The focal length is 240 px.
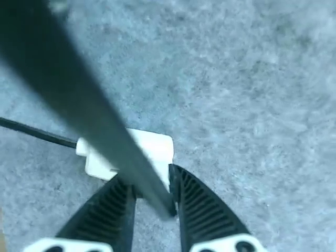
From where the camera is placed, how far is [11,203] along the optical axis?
0.505ft

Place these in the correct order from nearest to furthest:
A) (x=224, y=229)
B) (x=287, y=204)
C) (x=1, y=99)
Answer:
1. (x=224, y=229)
2. (x=1, y=99)
3. (x=287, y=204)

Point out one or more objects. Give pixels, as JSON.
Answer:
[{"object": "white plug", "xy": [154, 149]}, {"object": "dark blurred band", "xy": [79, 89]}]

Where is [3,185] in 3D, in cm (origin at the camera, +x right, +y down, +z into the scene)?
(-10.8, 3.8, 15.0)

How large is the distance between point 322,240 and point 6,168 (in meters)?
0.214

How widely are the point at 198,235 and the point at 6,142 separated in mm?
128

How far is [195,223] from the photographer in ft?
0.286

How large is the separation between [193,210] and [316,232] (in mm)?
121

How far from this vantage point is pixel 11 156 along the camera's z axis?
0.145 m

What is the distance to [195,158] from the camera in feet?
0.482

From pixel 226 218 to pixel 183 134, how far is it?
64 mm

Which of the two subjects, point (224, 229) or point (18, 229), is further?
point (18, 229)

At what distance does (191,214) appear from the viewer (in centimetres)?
9.1

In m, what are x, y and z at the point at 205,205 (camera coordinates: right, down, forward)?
(0.012, 0.032, 0.095)

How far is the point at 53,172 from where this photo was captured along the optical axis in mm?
149

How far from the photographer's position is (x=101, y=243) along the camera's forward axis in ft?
0.253

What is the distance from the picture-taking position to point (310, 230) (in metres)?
0.162

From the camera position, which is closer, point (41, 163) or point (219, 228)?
point (219, 228)
